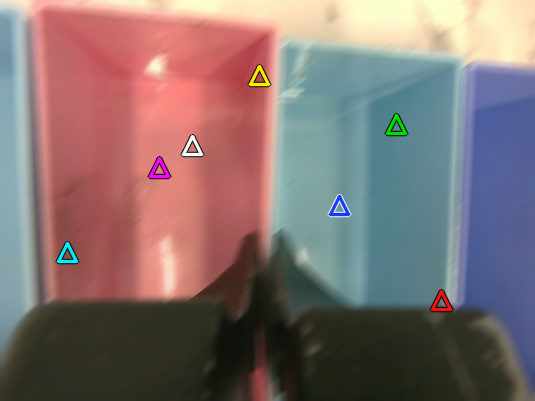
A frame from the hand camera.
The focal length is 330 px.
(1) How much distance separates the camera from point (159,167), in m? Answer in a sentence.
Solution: The depth of point (159,167) is 0.164 m.
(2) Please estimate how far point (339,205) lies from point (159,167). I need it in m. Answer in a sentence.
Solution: Measured in 3D, the distance from point (339,205) to point (159,167) is 0.101 m.
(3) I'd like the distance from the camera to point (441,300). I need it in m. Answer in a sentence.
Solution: The photo places point (441,300) at a depth of 0.137 m.
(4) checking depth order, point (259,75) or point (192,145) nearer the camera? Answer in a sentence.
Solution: Between point (259,75) and point (192,145), the one more in the foreground is point (259,75).
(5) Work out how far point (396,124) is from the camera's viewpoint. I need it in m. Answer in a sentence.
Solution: The estimated depth of point (396,124) from the camera is 0.163 m.
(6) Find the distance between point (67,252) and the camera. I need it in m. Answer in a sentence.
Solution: Point (67,252) is at a depth of 0.119 m.
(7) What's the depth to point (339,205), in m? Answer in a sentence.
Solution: Point (339,205) has a depth from the camera of 0.189 m.
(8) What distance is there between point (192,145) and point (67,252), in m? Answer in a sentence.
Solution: Measured in 3D, the distance from point (192,145) to point (67,252) is 0.075 m.
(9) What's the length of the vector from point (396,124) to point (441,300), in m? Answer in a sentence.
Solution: Measured in 3D, the distance from point (396,124) to point (441,300) is 0.085 m.
